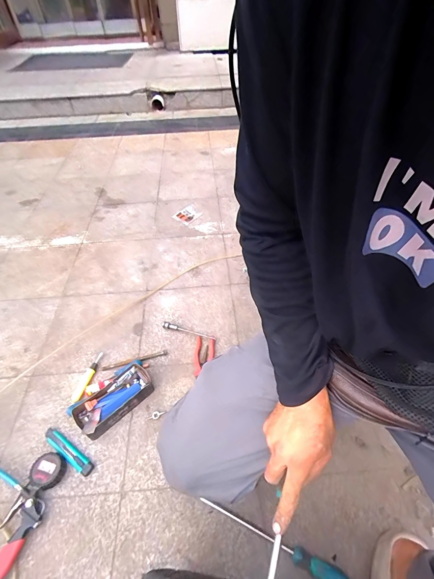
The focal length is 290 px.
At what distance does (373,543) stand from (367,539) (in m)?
0.01

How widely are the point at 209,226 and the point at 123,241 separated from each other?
1.248 ft

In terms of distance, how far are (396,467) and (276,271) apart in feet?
2.00

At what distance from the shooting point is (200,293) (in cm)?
104.6

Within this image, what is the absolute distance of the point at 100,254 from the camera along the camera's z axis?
3.904ft

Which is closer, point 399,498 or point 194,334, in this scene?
point 399,498

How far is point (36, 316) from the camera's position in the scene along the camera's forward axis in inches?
38.34

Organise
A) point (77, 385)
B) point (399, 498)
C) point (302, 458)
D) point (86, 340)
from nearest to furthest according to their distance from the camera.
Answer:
1. point (302, 458)
2. point (399, 498)
3. point (77, 385)
4. point (86, 340)

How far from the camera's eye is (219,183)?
1541mm

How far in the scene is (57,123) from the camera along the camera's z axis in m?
2.25

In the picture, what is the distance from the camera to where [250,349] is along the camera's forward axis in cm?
51.4

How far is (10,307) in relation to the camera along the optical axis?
1.01 metres

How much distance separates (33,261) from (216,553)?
3.756 ft

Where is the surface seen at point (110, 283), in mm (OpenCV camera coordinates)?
(-395, -22, 1091)

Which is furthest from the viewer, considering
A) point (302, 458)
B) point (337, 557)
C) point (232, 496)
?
point (337, 557)

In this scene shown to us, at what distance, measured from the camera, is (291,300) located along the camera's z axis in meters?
0.38

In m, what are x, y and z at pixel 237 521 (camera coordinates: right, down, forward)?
(0.043, 0.479, 0.610)

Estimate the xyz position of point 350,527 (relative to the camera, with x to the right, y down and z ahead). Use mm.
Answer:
(270, 480, 595)

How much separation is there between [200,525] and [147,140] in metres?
2.18

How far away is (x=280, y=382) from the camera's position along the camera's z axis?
16.48 inches

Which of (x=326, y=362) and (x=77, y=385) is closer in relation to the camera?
(x=326, y=362)

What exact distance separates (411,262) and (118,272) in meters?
1.05
